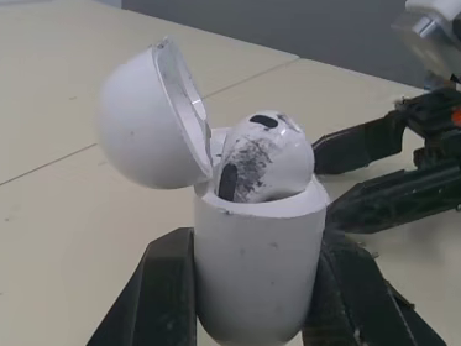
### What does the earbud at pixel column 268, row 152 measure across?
0.5 in.

